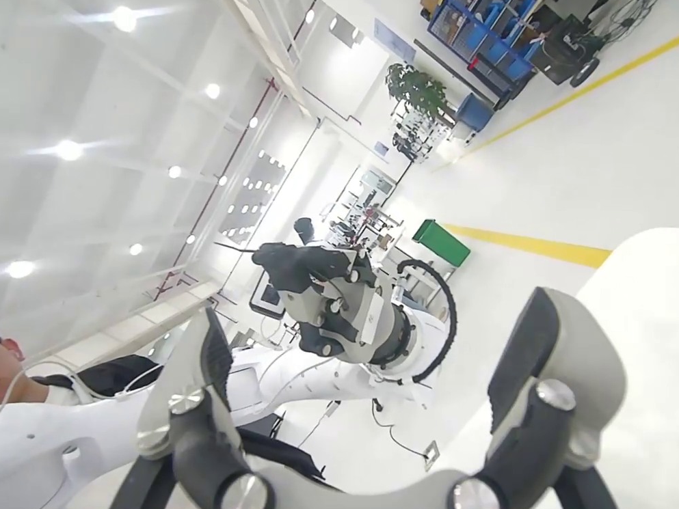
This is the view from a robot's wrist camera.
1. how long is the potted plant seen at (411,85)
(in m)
roughly 1.354 m
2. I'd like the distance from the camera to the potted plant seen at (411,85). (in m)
roughly 5.787 m
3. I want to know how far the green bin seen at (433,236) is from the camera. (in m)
roughly 2.722 m
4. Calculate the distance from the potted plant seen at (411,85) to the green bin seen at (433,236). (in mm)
roughly 4578 mm
